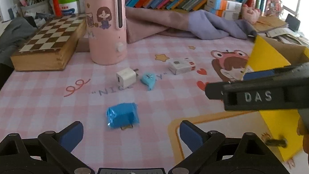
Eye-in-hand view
Prompt: I need the width of the blue wrapped packet at (x=122, y=115). In centimetres, please.
Response: Maybe 4.7 centimetres.

Prompt: What distance is the blue wrapped packet at (x=122, y=115) from the camera at? In centimetres, please.
Response: The depth is 24.1 centimetres.

